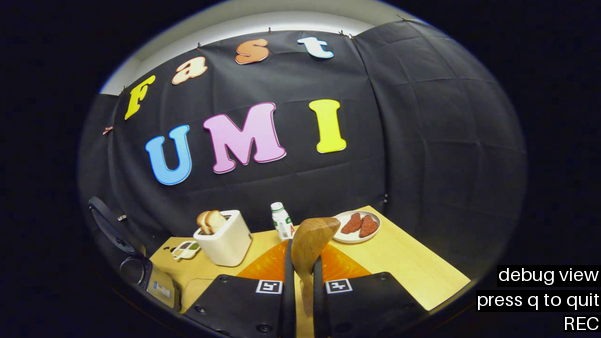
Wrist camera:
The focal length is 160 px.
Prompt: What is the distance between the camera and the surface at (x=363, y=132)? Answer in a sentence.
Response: Relative to the camera, the surface at (x=363, y=132) sits at a depth of 0.784 m.

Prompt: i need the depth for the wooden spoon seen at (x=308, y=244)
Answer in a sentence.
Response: The camera is separated from the wooden spoon seen at (x=308, y=244) by 0.090 m.

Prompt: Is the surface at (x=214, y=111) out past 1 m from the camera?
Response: no

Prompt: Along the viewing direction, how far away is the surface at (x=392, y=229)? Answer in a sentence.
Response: The distance from the camera to the surface at (x=392, y=229) comes out to 0.425 m.

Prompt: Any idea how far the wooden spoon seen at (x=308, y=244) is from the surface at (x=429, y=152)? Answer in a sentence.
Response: Between the wooden spoon seen at (x=308, y=244) and the surface at (x=429, y=152), the distance is 0.826 m.

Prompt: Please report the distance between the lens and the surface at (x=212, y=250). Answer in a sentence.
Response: The surface at (x=212, y=250) has a depth from the camera of 0.353 m.

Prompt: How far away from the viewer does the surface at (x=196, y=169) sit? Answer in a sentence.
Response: From the lens, the surface at (x=196, y=169) is about 0.626 m away.

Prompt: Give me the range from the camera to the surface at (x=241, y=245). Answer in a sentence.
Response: Relative to the camera, the surface at (x=241, y=245) sits at a depth of 0.462 m.

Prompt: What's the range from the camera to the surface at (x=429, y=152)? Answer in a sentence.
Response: The camera sees the surface at (x=429, y=152) at a depth of 0.562 m.

